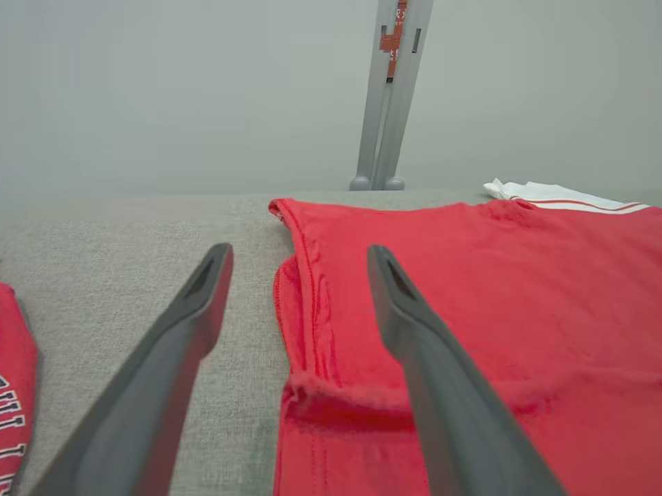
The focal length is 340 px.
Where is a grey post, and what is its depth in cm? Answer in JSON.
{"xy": [389, 96], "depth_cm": 57.7}
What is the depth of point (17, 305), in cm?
20.1
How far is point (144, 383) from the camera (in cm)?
6.2
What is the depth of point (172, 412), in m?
0.065
